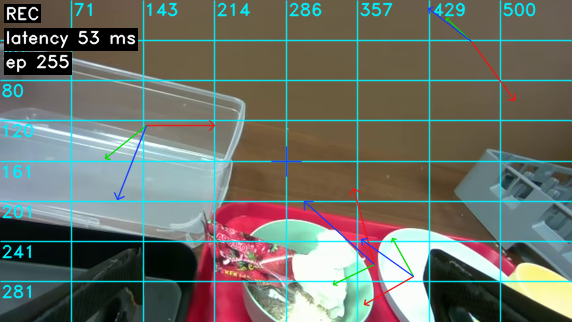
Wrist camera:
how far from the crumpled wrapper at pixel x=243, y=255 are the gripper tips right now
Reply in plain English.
Right now, the crumpled wrapper at pixel x=243, y=255 is 6.2 inches from the gripper tips.
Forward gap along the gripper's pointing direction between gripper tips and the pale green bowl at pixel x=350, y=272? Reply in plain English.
The forward distance from the fingertips along the gripper's pointing direction to the pale green bowl at pixel x=350, y=272 is 5.3 inches.
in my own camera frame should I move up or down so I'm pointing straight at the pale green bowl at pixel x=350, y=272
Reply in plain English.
The gripper, to aim squarely at the pale green bowl at pixel x=350, y=272, must move in the image down.
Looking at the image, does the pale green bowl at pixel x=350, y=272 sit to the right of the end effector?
Yep.
